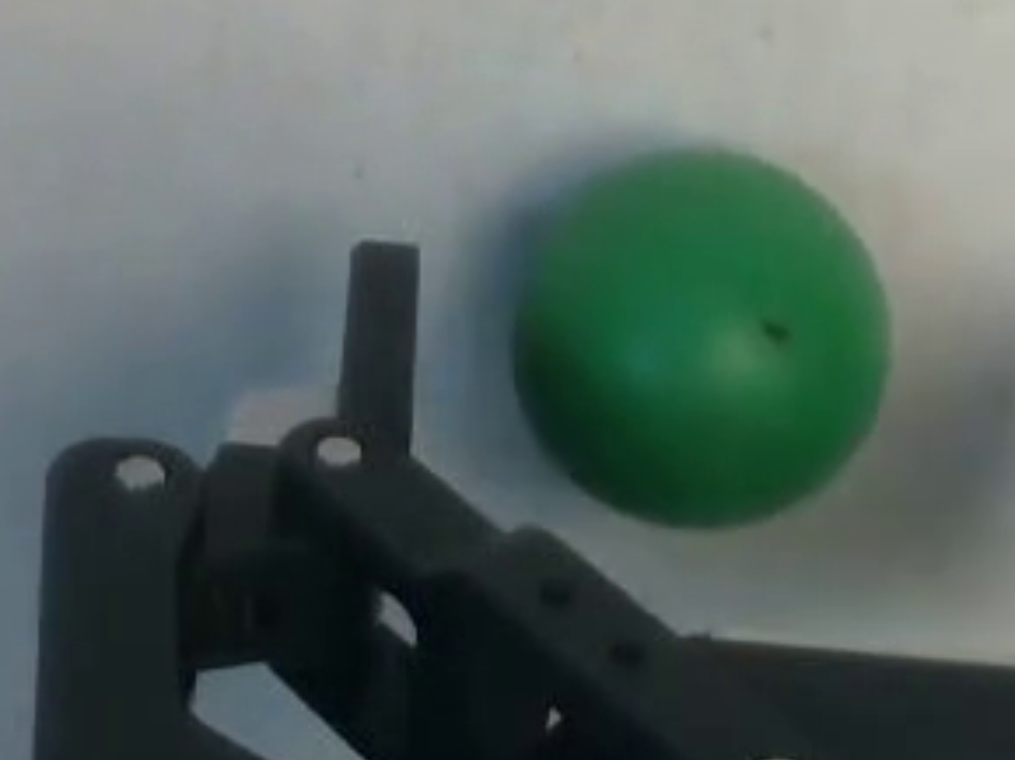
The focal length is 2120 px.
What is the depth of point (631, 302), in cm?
22.8
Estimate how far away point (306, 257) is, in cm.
26.3
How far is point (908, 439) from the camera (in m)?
0.28
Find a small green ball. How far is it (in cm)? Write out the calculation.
Position in the image: (705, 306)
Edges: (516, 337), (887, 337)
Size in pixels = 887 - 516 = 371 px
Real size ≈ 4.1 cm
Depth = focal length × real size / size in pixels = 2120 × 4.1 / 371 = 23.4 cm
